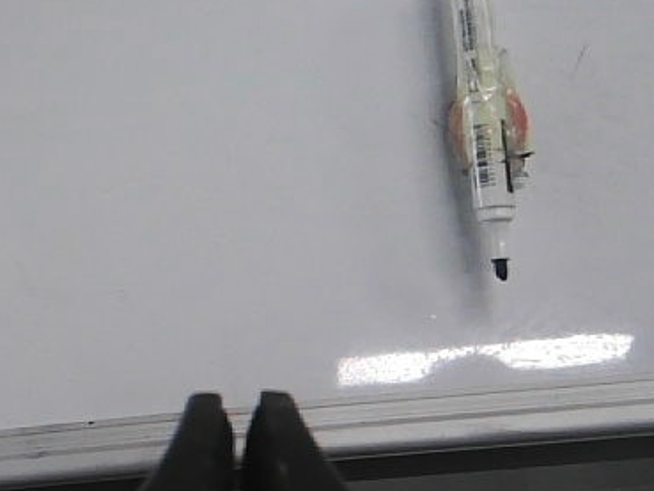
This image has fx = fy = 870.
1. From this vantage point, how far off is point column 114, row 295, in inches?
13.0
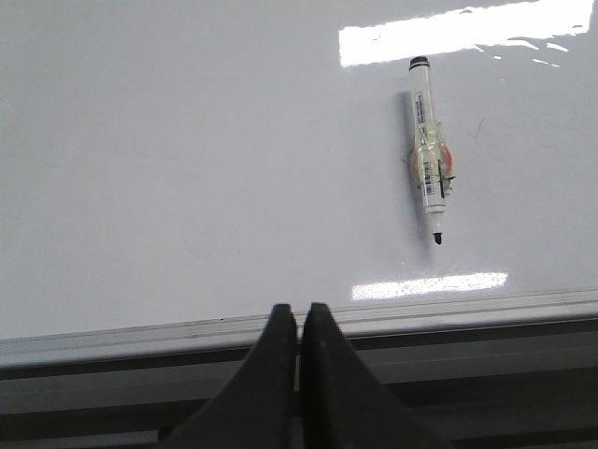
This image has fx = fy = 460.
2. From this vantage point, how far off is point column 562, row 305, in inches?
12.5
